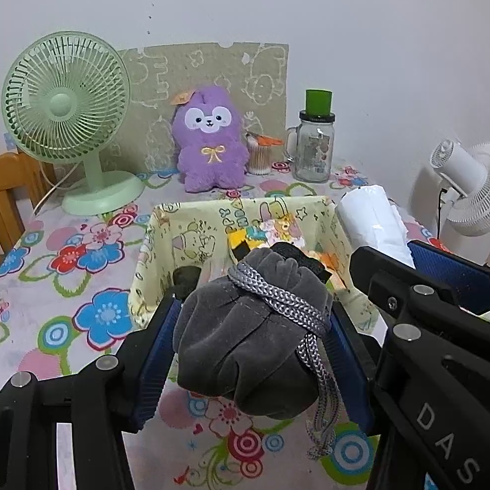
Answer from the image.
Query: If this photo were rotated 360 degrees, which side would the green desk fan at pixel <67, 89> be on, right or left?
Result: left
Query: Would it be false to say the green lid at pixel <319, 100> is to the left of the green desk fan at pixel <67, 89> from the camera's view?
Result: yes
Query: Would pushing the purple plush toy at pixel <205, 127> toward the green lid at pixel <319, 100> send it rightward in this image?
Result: yes
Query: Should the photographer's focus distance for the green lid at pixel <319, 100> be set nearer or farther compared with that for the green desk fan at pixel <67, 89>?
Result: farther
